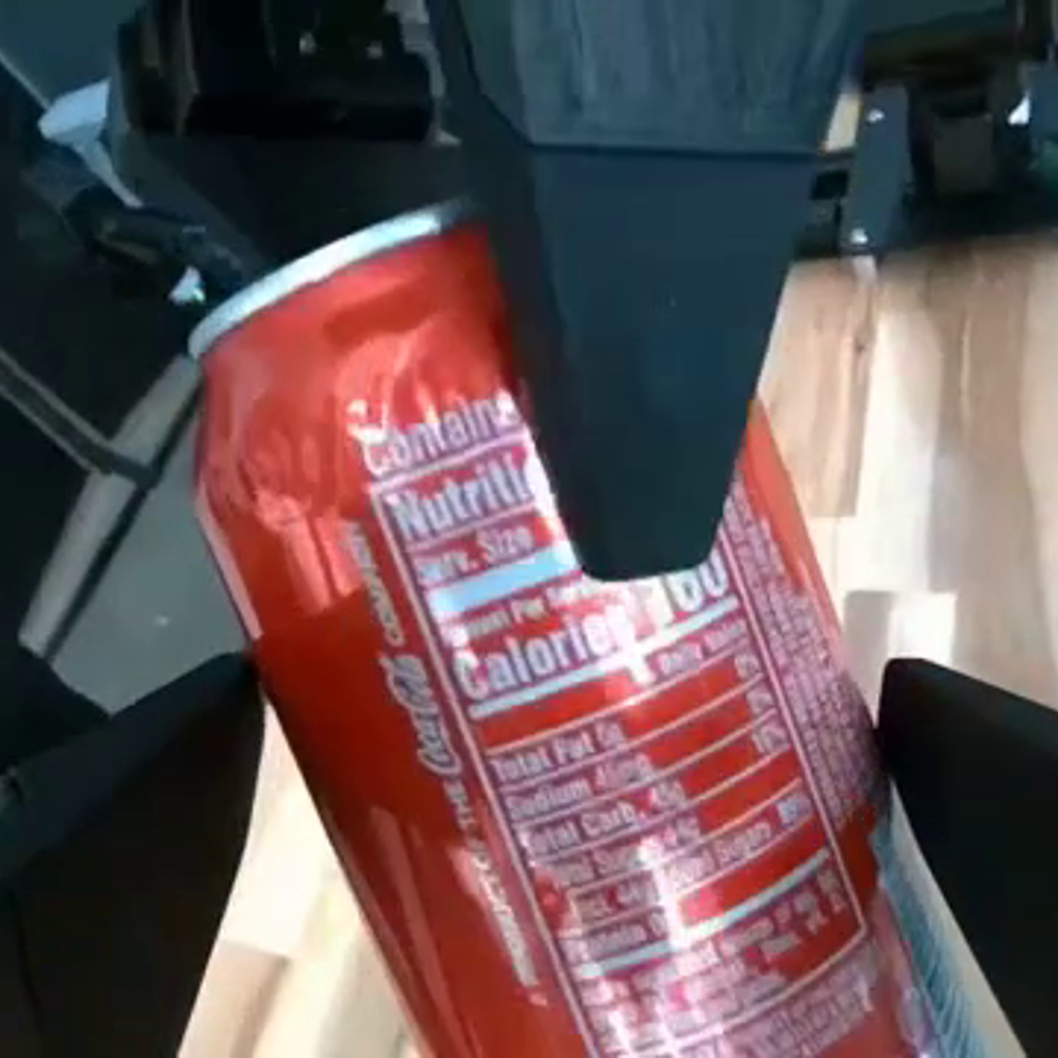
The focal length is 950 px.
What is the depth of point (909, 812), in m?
0.100
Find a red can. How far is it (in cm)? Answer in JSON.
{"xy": [583, 745], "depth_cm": 8.8}
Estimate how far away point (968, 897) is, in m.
0.090
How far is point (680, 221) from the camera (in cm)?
8.6
